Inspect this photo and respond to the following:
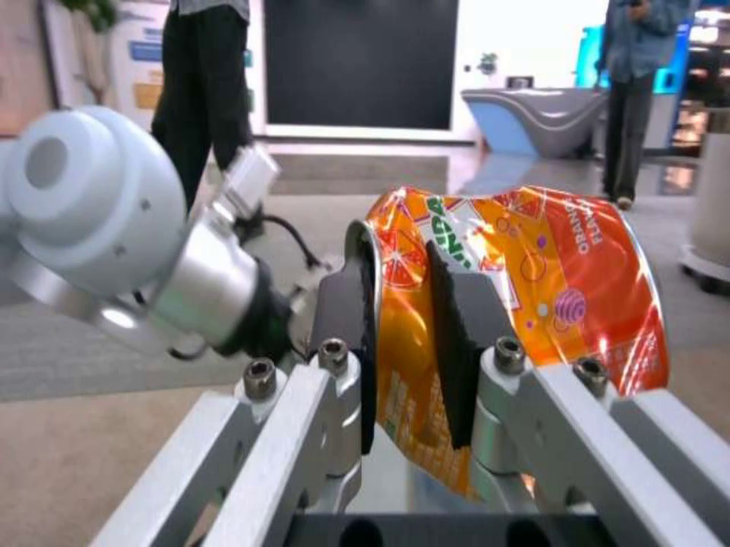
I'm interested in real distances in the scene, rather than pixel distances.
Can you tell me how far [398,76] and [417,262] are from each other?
5817 millimetres

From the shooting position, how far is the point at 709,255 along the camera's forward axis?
1.675 m

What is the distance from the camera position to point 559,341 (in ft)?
0.391

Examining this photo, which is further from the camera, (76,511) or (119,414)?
(119,414)

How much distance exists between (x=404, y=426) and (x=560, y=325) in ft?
0.187

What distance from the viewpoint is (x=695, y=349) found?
1.206m

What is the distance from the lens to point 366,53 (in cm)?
545.7

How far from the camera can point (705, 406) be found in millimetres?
941

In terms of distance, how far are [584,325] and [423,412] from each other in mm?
58

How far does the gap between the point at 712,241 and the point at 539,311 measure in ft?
7.096

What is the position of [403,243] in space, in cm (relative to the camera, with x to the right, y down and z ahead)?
(1.3, -0.7, 12.5)

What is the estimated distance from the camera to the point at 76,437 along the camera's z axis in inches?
31.37

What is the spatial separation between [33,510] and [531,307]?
891 mm

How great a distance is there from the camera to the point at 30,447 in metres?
0.777

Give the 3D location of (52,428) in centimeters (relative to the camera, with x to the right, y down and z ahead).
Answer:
(-70.0, 26.4, 82.3)

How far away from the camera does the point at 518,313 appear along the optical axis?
0.122 meters

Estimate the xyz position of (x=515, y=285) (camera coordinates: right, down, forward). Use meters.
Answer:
(0.051, 0.003, 0.126)

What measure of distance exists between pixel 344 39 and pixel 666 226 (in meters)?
4.355

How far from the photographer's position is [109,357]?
1.074 m
